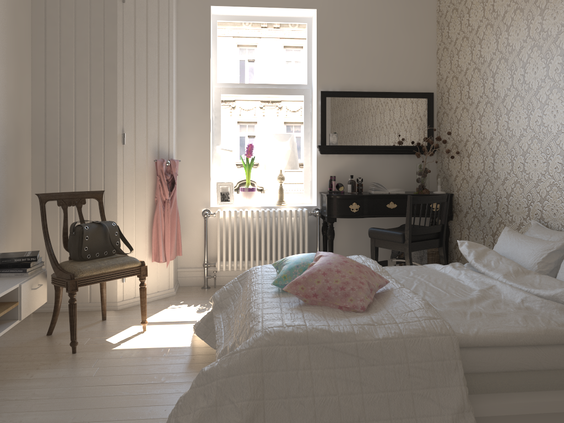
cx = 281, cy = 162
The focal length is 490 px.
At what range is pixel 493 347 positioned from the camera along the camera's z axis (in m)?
1.74

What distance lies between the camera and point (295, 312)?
6.17 feet

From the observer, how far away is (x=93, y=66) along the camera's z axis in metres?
3.58

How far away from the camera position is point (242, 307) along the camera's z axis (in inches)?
90.9

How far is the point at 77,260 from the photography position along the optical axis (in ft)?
9.71

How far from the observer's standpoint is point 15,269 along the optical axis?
2.73 m

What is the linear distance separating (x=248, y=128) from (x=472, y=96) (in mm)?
1982

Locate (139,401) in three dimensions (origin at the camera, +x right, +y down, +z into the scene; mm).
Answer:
(-650, 1089, 2211)

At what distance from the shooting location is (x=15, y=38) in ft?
10.8

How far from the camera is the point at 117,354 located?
275 centimetres

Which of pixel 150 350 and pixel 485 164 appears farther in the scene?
pixel 485 164

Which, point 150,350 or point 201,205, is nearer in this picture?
point 150,350

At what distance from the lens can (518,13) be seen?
3.21 metres

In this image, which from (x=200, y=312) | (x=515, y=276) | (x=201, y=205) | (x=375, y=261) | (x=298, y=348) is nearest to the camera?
(x=298, y=348)

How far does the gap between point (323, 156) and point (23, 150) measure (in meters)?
2.41

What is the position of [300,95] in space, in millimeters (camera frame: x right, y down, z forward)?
(176, -639, 4633)

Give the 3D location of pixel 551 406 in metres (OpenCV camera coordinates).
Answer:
(0.91, 0.83, 1.65)

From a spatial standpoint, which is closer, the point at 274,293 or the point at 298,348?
the point at 298,348

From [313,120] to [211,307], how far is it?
192 centimetres

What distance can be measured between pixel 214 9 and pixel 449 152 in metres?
2.42

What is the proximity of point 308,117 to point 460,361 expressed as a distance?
127 inches

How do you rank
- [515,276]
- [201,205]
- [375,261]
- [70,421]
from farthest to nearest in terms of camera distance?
[201,205] → [375,261] → [515,276] → [70,421]

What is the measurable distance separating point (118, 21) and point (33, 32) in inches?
23.8
